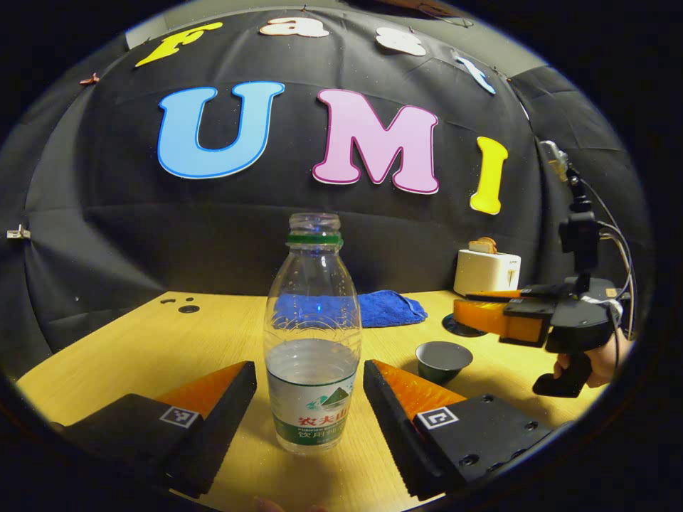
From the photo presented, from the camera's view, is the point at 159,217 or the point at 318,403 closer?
the point at 318,403

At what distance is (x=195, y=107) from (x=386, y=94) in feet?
1.682

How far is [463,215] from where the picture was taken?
661mm

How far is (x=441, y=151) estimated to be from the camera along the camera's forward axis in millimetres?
574

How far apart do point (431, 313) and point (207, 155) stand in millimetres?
695

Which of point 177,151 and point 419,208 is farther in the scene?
point 419,208

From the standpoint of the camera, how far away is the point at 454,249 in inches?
27.51

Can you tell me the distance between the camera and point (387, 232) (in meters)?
0.616

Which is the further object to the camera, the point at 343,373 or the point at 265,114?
the point at 265,114

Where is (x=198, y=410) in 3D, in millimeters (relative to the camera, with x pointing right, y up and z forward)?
(-63, -83, 68)

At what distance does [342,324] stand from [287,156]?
0.486 m

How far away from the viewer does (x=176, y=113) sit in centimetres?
35.7

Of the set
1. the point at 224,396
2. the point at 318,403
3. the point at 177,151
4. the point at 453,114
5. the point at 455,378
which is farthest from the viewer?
the point at 453,114

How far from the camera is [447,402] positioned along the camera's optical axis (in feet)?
0.275

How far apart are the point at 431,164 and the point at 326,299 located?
24.30 inches

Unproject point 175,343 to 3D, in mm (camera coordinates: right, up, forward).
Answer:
(-282, -174, 296)

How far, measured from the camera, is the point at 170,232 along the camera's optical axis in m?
0.471

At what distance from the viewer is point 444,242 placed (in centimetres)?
67.8

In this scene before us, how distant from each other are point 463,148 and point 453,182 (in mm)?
149

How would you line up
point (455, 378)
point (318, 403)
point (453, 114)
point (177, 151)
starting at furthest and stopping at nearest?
point (453, 114), point (177, 151), point (455, 378), point (318, 403)

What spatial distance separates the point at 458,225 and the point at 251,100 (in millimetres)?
714

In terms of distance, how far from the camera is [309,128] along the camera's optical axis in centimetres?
46.8

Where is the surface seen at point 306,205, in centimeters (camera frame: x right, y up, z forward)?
(-8.0, 13.8, 53.4)
